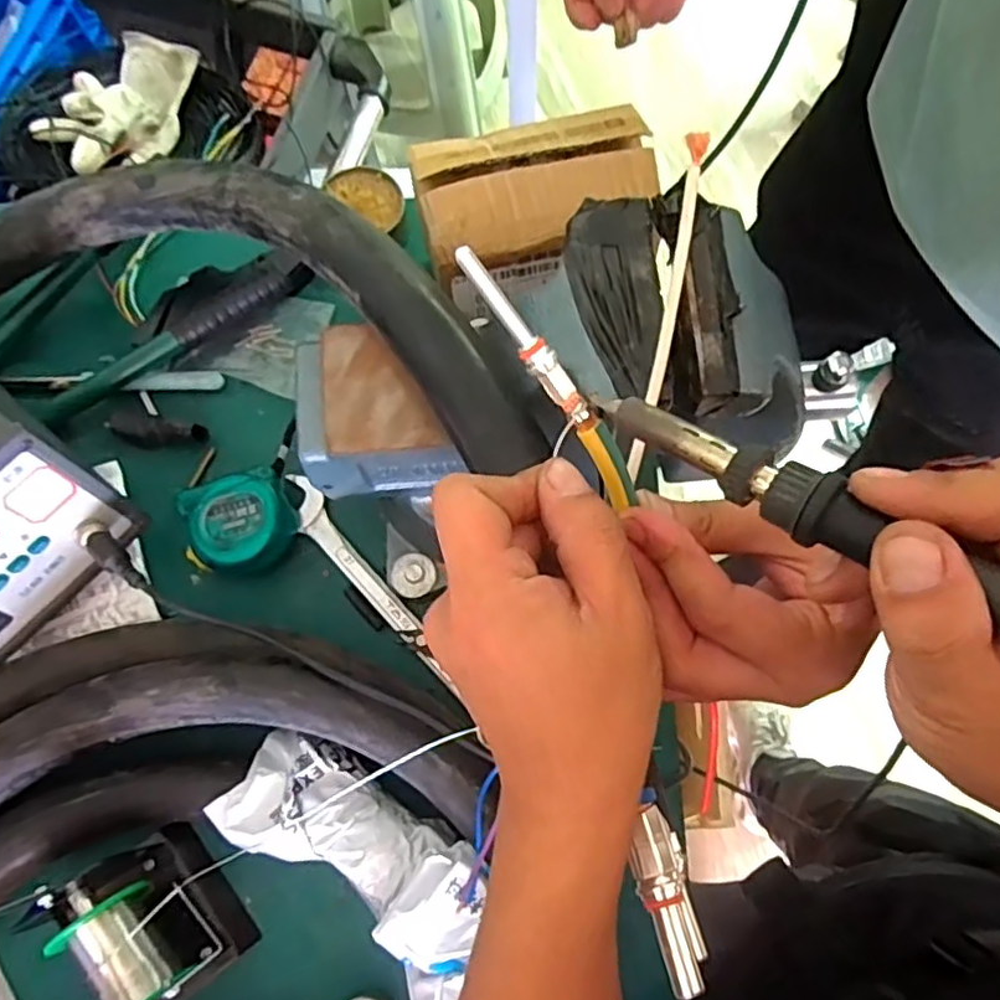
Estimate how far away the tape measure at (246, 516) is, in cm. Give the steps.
Opposite edges: (181, 520), (300, 520)
Physical size ~ 7.8 cm
Size in pixels = 300 - 181 = 119 px
Focal length ~ 730 px
Distance from the camera = focal length * physical size / size in pixels = 730 * 7.8 / 119 = 47.8 cm
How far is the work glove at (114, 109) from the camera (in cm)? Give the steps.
Opposite edges: (189, 46), (76, 173)
Physical size ~ 15.5 cm
Size in pixels = sqrt((189 - 76)**2 + (173 - 46)**2) = 170 px
Distance from the camera = focal length * physical size / size in pixels = 730 * 15.5 / 170 = 66.6 cm
